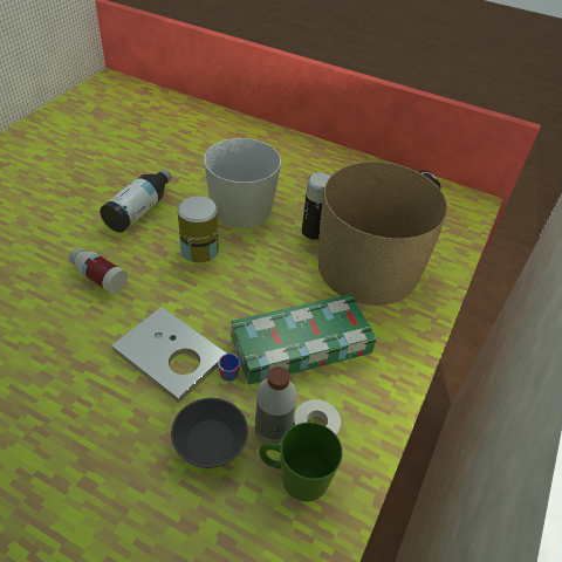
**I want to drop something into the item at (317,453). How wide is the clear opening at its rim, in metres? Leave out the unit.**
0.079

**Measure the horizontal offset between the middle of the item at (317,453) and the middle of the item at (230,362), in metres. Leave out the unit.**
0.211

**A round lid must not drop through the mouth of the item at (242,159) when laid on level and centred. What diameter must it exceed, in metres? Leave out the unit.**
0.149

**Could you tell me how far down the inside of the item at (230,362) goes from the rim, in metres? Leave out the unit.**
0.028

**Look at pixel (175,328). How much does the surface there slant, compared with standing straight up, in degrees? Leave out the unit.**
90

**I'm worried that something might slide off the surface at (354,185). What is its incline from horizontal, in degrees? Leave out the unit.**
89

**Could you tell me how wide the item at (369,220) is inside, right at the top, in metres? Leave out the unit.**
0.210

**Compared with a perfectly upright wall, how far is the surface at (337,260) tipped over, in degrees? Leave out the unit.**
3

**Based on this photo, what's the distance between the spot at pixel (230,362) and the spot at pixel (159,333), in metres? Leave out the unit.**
0.133

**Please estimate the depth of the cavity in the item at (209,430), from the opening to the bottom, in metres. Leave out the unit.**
0.029

